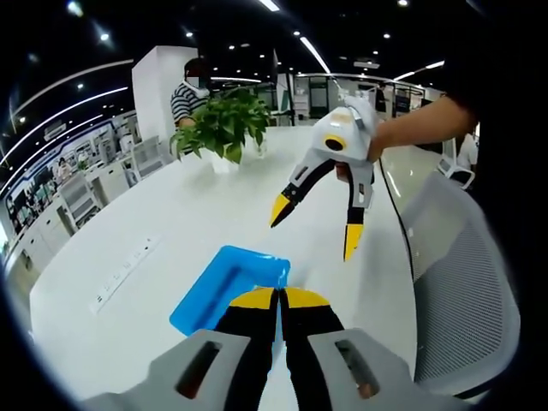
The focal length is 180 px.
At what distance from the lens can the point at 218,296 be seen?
264 mm

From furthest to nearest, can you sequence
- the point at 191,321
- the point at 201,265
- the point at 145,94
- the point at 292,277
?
the point at 145,94 > the point at 201,265 > the point at 292,277 > the point at 191,321

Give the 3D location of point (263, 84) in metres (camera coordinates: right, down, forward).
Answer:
(-0.472, -3.937, 4.882)

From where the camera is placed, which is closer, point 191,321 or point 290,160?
point 191,321

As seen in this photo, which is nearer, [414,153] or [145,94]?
[145,94]

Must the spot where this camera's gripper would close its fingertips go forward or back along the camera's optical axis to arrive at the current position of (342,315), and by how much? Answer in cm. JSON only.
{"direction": "forward", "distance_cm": 10.7}

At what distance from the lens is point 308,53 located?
3636mm

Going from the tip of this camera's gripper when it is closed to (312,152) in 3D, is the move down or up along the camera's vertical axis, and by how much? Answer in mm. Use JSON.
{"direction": "up", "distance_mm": 138}

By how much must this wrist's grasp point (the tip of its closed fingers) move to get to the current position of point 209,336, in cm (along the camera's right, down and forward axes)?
(-2.9, -1.0, -6.4)

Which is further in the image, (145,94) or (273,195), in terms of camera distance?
(145,94)

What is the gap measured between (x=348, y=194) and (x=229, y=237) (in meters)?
0.35

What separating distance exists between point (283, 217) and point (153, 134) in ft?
11.06

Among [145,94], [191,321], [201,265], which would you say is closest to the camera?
[191,321]

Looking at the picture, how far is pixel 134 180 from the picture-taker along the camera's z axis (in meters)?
1.90

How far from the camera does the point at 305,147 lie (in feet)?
3.17

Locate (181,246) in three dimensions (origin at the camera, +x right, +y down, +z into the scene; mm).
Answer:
(-225, 93, 375)

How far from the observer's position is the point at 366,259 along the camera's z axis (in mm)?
309

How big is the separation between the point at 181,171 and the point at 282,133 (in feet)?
2.88

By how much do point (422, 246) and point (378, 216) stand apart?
0.14 metres

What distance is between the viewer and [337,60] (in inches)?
151.78

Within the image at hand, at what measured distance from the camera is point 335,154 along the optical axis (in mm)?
223

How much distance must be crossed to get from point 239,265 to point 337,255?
0.19 m

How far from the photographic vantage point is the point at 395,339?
166mm

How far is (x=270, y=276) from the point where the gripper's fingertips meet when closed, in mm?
187

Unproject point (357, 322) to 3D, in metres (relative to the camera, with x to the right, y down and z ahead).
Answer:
(0.117, 0.171, 0.208)

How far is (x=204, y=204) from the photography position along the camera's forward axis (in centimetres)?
52.7

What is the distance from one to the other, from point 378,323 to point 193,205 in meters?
0.56
